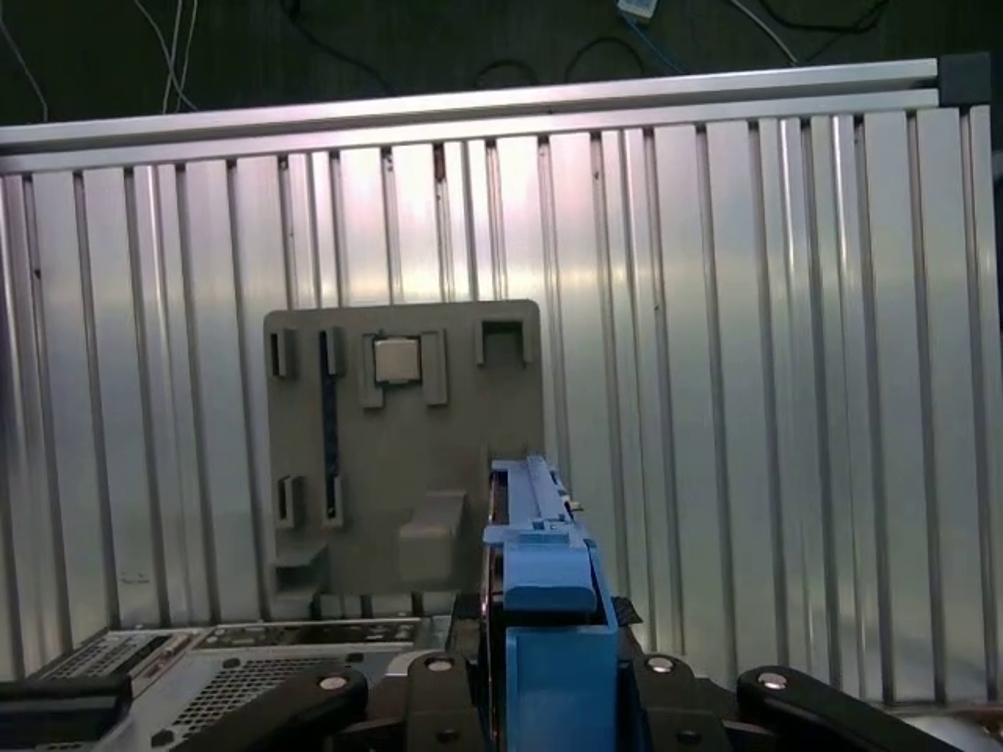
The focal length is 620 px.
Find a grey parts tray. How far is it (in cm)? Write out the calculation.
Position in the image: (395, 400)
Edges: (269, 455), (543, 442)
Apparent size = √((543 - 269)² + (455 - 442)²) = 274 px
Physical size ≈ 20.7 cm
Depth = focal length × physical size / apparent size = 620 × 20.7 / 274 = 46.8 cm
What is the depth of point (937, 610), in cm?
47.3
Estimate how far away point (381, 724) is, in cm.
9.9
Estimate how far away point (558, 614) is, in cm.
12.1
